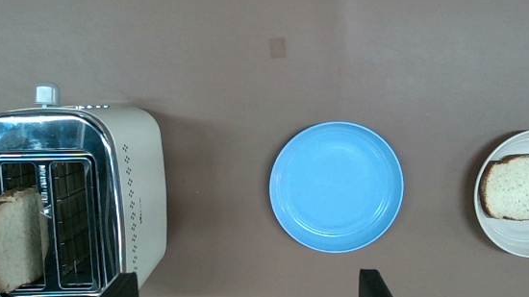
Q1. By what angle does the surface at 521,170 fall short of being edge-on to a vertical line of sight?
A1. about 88 degrees

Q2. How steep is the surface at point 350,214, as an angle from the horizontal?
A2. about 4 degrees

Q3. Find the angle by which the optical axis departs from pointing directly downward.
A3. about 7 degrees

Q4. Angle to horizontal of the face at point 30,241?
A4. about 82 degrees

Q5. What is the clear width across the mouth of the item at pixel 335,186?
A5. about 18 cm

